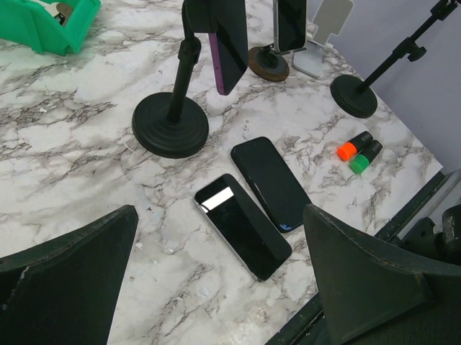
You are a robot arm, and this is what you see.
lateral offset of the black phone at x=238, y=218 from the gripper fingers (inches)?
right 0.5
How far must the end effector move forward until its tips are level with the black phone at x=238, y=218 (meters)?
0.119
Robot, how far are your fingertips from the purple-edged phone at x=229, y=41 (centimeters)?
18.3
